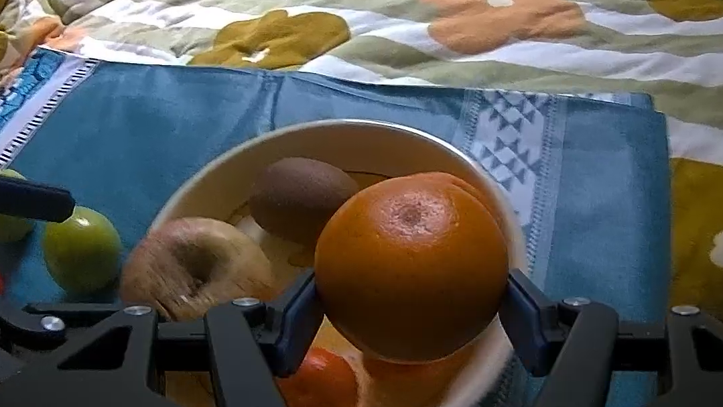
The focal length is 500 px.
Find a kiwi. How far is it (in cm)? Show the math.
Pixel: (302, 192)
Endpoints: (269, 232), (324, 162)
Apparent size = sqrt((324 - 269)^2 + (232 - 162)^2) = 89 px
Real size ≈ 4.9 cm
Distance = focal length * real size / apparent size = 500 * 4.9 / 89 = 27.5 cm
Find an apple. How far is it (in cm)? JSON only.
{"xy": [193, 259], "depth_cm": 19.9}
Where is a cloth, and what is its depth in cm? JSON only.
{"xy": [165, 111], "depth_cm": 38.7}
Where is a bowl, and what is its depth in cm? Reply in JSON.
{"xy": [334, 139], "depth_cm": 30.1}
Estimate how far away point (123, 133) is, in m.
0.375
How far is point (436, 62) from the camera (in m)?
0.739
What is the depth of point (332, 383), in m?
0.192
